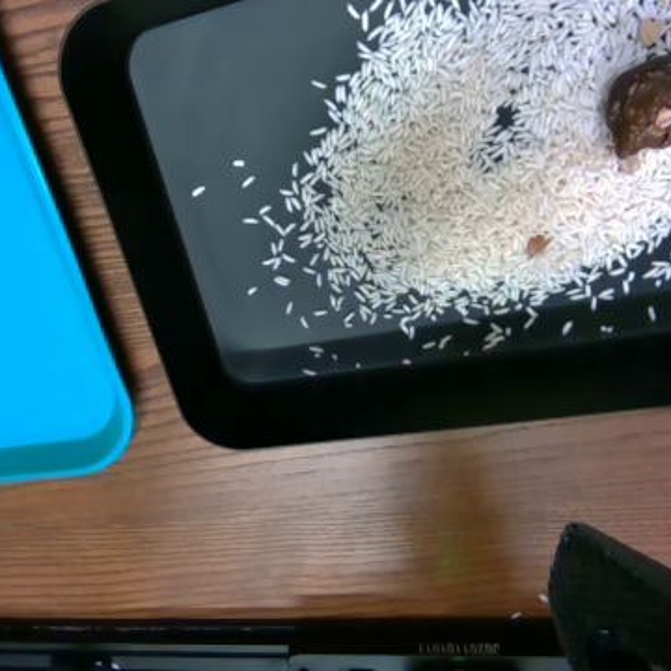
[request] Side of the black tray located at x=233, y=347 with respect to the end effector: left or right?
[reply] left
[request] With 87 millimeters more along my pointing direction, would I still be short of the black tray?
[reply] yes
